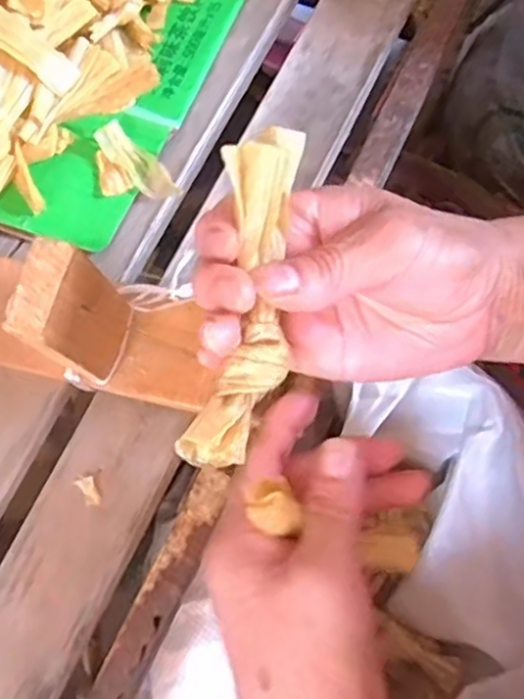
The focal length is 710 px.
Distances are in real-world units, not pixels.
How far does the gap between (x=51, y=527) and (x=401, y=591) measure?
0.263 m

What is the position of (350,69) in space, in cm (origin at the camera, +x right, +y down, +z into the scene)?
(5.8, -18.8, 45.8)

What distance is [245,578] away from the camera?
0.270m

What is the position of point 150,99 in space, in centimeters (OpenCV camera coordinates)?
(-7.2, -16.2, 44.2)

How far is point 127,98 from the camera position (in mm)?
433

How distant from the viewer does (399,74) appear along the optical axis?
17.90 inches

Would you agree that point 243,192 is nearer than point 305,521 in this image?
Yes

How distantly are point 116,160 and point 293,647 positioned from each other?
296mm

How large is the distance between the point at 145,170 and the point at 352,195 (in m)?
0.195

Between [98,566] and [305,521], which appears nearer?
[305,521]

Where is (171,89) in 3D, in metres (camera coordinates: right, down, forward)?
(-0.058, -0.169, 0.444)

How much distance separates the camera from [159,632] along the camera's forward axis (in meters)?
0.372

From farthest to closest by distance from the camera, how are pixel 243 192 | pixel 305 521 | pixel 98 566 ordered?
pixel 98 566 > pixel 305 521 > pixel 243 192

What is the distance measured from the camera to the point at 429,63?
454 millimetres

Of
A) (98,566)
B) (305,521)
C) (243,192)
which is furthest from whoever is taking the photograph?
(98,566)

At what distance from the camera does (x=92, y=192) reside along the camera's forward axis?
1.397 feet

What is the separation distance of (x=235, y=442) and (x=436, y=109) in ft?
2.128

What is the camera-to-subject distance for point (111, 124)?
0.427 meters

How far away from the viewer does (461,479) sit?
0.498m

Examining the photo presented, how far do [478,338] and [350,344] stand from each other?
0.168ft

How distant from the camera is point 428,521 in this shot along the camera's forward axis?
54.8 centimetres

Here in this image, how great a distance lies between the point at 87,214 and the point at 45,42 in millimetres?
111

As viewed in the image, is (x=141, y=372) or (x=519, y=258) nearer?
(x=519, y=258)
